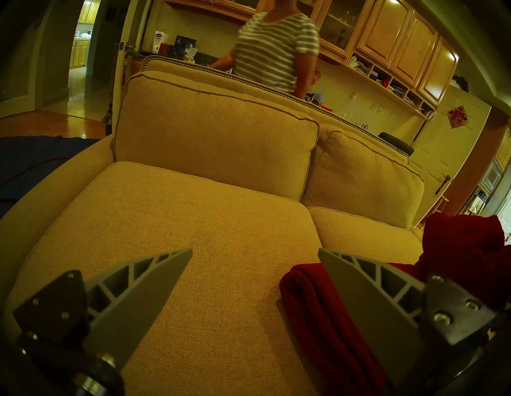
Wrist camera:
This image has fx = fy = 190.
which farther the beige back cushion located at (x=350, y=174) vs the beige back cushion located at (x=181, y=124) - the beige back cushion located at (x=350, y=174)
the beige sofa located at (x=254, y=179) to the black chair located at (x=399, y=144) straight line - 153 centimetres
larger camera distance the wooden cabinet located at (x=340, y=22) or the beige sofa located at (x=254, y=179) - the wooden cabinet
